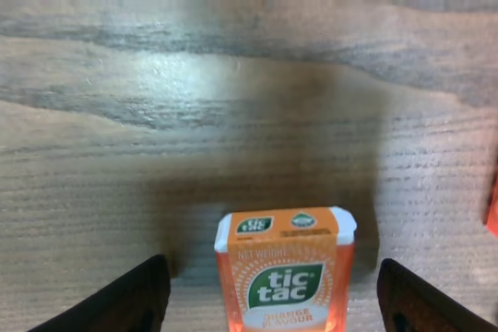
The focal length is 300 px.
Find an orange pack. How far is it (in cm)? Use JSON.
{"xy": [283, 248], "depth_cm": 8.0}
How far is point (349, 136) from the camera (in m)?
0.084
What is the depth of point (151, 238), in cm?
9.4
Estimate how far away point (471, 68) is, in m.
0.078
